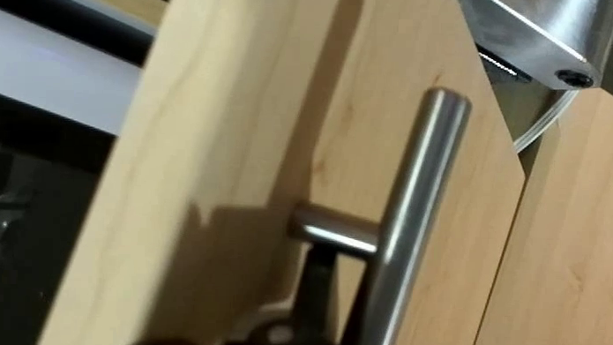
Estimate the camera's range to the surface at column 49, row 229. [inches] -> Somewhere near 16.5in.
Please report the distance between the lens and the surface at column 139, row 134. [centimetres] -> I'd say 12.0cm.
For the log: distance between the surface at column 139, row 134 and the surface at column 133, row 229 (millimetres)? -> The distance is about 17mm.
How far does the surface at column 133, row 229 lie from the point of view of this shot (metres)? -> The surface at column 133, row 229 sits about 0.118m away.
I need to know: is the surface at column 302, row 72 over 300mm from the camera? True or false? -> false
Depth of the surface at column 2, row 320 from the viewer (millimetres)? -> I'd say 409mm.
